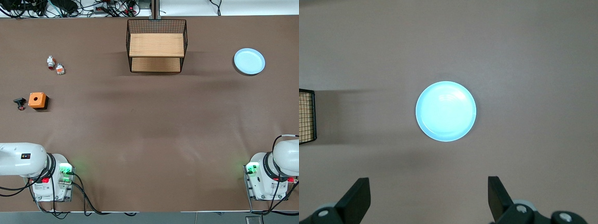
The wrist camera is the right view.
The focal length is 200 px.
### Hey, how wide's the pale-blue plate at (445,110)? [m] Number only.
0.187

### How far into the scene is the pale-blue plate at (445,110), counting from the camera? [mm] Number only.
621

